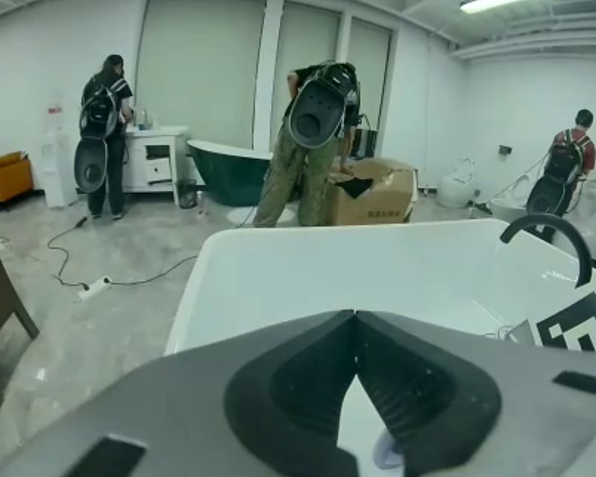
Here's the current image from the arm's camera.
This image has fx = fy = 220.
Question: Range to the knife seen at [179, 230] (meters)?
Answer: This image doesn't seem to have a knife in it.

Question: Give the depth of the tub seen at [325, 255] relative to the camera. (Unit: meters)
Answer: 0.80 m

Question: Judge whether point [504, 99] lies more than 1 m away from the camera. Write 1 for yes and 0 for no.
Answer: 1

